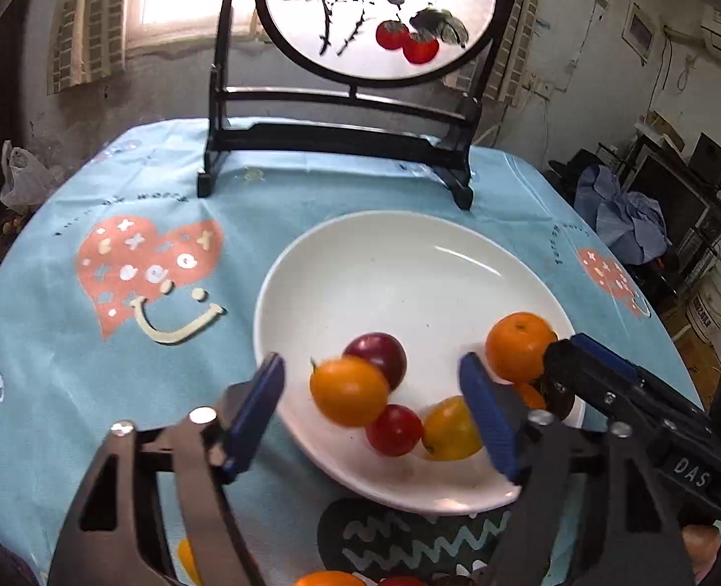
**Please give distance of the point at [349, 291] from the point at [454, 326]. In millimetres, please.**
~91 millimetres

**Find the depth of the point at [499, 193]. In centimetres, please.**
~43.4 centimetres

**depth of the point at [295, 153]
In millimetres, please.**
~401 millimetres

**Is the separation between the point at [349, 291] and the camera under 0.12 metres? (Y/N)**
N

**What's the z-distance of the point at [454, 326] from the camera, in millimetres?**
~240 millimetres

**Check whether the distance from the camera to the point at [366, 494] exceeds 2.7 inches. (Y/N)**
Y

